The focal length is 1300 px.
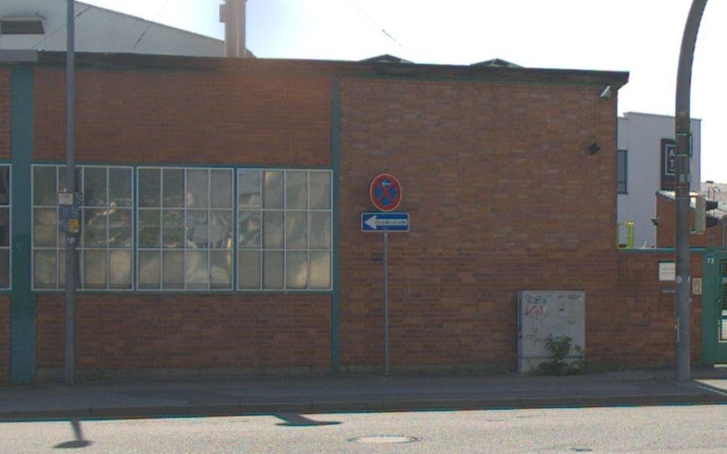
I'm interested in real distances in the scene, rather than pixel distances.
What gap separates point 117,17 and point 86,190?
1710 centimetres

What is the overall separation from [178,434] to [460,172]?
9.04 metres

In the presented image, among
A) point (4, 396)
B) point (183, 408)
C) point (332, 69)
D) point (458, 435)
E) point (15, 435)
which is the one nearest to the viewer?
point (458, 435)

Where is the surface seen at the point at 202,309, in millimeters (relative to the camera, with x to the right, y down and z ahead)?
(-2659, 1315, 21932)

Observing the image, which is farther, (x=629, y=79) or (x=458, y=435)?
(x=629, y=79)

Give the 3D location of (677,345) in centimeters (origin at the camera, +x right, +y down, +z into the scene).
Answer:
(566, 204, 2303)

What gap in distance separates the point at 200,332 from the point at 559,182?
6659mm

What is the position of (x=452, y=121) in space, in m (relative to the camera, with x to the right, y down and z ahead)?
(1.54, -1.75, 22.57)

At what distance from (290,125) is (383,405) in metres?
5.71

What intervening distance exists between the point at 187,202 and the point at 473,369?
5.57 metres

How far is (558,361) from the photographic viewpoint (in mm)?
22080

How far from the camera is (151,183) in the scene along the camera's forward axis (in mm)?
21959

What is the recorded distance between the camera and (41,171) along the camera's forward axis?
856 inches

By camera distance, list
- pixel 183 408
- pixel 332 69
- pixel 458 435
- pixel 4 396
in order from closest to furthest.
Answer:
pixel 458 435, pixel 183 408, pixel 4 396, pixel 332 69

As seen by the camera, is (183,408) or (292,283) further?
(292,283)

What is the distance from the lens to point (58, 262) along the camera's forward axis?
21671 mm

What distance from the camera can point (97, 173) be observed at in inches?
861

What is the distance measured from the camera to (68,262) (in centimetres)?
2168

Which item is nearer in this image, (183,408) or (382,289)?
(183,408)

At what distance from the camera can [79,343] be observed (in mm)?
21660

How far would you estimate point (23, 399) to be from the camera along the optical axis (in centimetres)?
2015

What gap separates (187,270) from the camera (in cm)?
2190

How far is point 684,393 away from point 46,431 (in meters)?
9.23
